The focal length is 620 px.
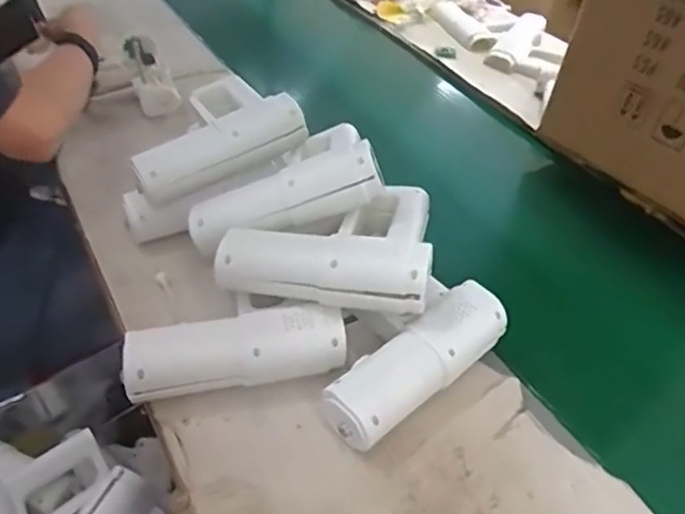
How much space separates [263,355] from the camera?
58.7cm

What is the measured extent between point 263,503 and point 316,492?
0.149 feet

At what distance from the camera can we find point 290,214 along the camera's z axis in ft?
2.150

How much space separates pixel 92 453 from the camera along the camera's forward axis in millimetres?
831

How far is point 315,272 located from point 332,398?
0.394 feet

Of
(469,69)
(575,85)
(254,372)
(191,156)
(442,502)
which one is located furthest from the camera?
(469,69)

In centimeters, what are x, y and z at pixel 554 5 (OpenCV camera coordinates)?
(71.2, -84.6, 210.0)

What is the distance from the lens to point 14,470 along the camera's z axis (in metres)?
0.814

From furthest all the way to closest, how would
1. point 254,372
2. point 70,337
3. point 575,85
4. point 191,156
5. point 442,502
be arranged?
point 70,337
point 575,85
point 191,156
point 254,372
point 442,502

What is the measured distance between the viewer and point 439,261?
1157 mm

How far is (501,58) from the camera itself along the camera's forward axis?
4.217ft

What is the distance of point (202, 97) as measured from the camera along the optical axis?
0.890m

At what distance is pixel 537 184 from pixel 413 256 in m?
0.562

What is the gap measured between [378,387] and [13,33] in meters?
0.824

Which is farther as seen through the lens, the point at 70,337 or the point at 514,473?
the point at 70,337

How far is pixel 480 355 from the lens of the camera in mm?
629

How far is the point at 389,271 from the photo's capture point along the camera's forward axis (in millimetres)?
593

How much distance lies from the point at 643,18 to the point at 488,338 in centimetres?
49.6

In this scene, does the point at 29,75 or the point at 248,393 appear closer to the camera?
the point at 248,393

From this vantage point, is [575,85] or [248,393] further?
[575,85]

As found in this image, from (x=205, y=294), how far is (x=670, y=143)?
24.98 inches

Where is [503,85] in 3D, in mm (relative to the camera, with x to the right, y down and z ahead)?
(326, -347, 1262)

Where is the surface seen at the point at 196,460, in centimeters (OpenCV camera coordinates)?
(-13.0, 18.1, 55.3)
